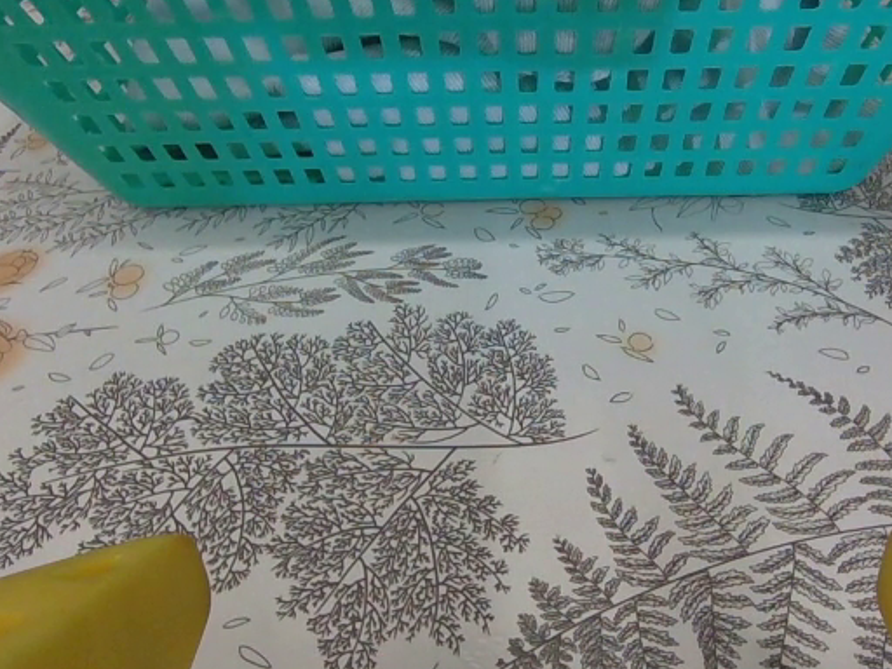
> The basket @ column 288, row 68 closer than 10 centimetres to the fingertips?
No.
